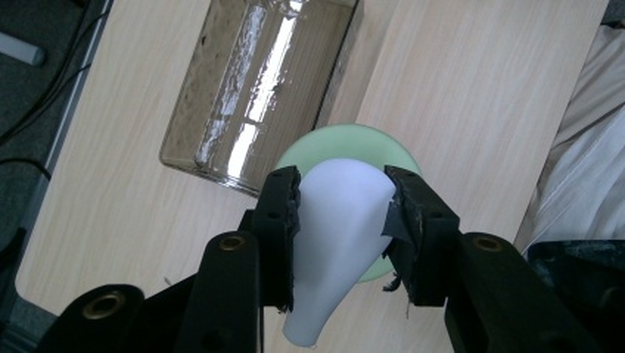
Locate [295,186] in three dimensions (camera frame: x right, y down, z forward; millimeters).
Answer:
(-5, 3, 106)

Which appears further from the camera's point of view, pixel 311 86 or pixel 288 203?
pixel 311 86

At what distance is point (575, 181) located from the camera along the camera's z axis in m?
0.365

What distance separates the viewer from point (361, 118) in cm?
39.6

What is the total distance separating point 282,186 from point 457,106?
351 mm

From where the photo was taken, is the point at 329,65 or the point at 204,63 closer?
the point at 204,63

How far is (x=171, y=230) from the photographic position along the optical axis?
42.7 centimetres

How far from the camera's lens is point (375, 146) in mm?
159

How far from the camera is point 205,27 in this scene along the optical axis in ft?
1.132

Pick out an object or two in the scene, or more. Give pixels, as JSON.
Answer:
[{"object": "clear bin", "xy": [258, 88]}]

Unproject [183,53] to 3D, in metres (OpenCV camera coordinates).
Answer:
(-0.173, -0.166, 0.430)

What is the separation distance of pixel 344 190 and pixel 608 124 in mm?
441

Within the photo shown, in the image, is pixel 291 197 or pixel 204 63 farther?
pixel 204 63

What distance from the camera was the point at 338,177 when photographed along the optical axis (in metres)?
0.105

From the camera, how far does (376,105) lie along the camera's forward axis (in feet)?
1.291

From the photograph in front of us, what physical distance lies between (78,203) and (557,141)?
0.640 metres

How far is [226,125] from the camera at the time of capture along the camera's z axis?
41.8 centimetres

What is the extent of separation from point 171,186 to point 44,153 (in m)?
1.084
